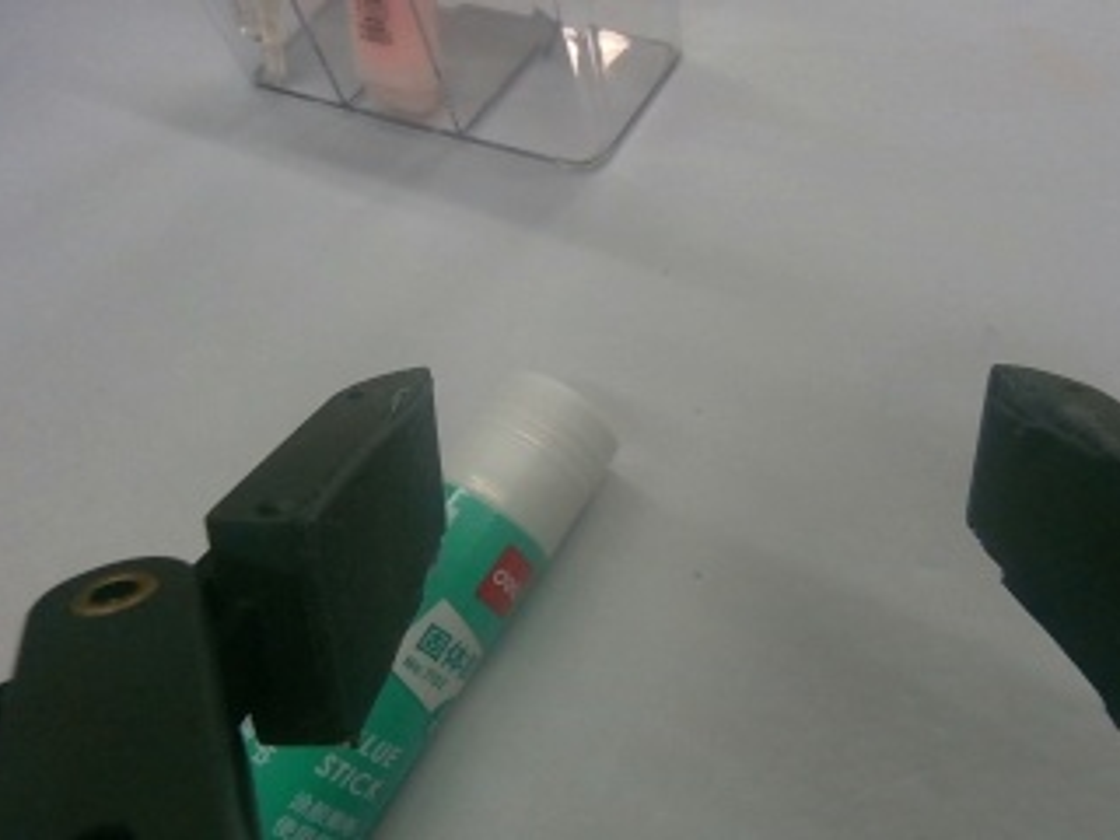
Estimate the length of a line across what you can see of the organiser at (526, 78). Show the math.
Physical size ≈ 12.2 cm
Edge pixels: (260, 84), (659, 84)
Size in pixels = 659 − 260 = 399 px
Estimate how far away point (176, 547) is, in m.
0.155
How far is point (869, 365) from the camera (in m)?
0.162
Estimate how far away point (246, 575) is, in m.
0.067
